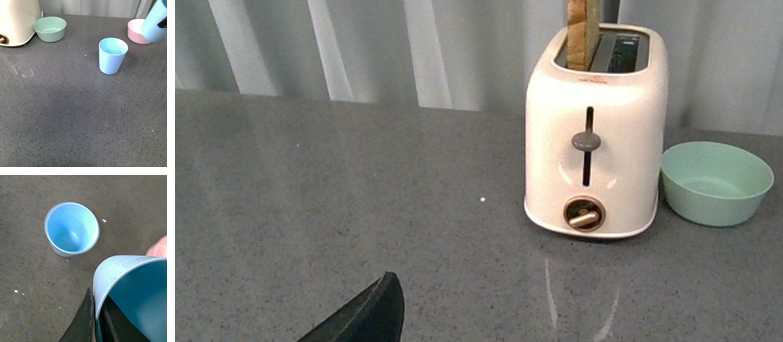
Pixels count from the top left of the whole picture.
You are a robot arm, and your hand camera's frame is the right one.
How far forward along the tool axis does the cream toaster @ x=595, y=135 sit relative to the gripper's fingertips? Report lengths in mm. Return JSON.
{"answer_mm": 310}
